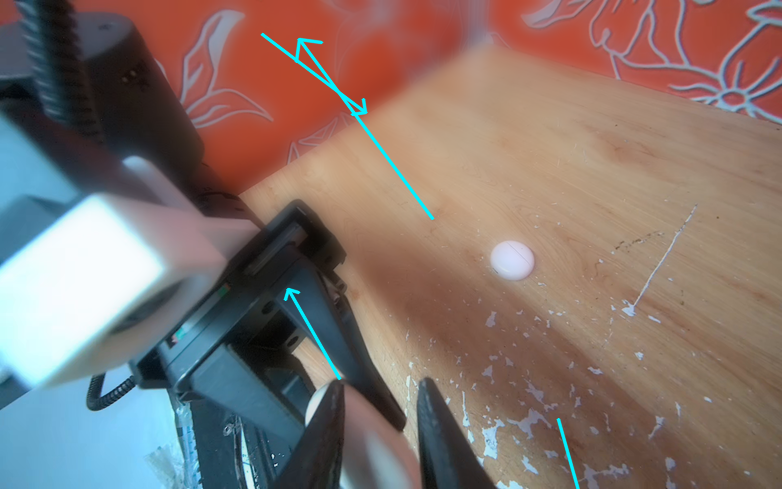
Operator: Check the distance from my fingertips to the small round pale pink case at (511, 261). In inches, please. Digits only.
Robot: 11.4
